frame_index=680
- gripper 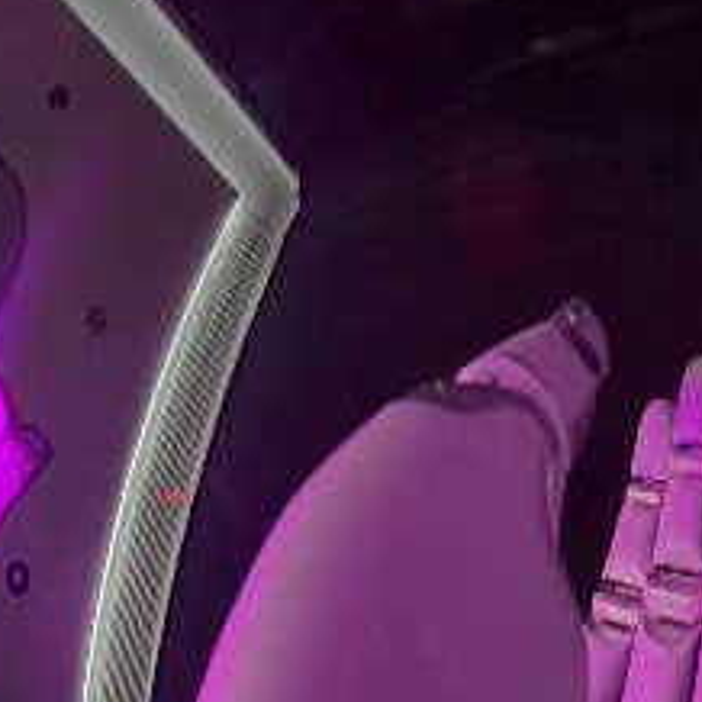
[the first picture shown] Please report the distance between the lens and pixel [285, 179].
1.97 m
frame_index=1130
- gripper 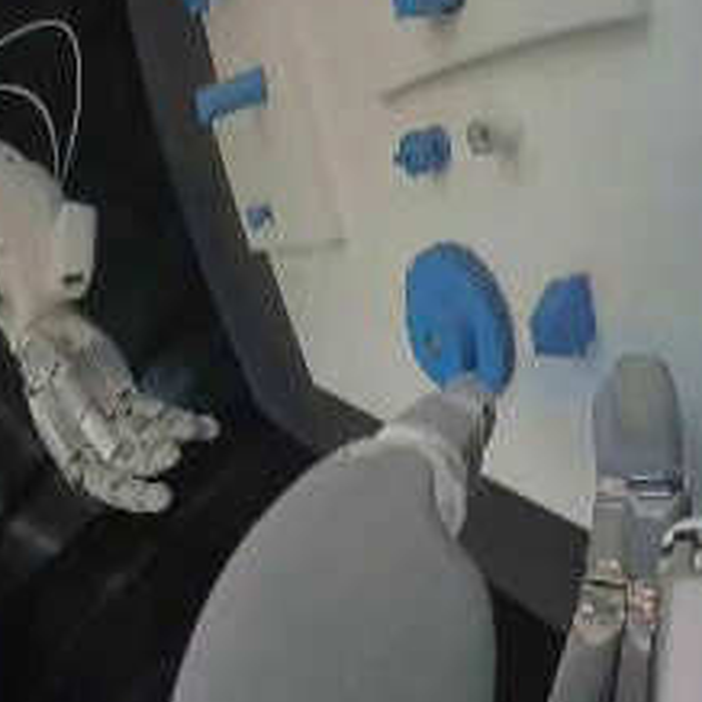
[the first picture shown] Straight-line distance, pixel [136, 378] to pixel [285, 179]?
0.92 m
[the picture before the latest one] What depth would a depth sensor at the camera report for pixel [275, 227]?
1.87 m
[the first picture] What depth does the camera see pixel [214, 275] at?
1.68 m
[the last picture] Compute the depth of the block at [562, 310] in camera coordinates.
0.12 m
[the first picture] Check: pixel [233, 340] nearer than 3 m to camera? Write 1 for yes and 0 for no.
1
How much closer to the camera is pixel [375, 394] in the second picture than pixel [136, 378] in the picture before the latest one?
1.15 m
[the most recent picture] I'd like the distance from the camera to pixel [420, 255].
0.19 m
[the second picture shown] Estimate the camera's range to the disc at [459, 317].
0.18 m
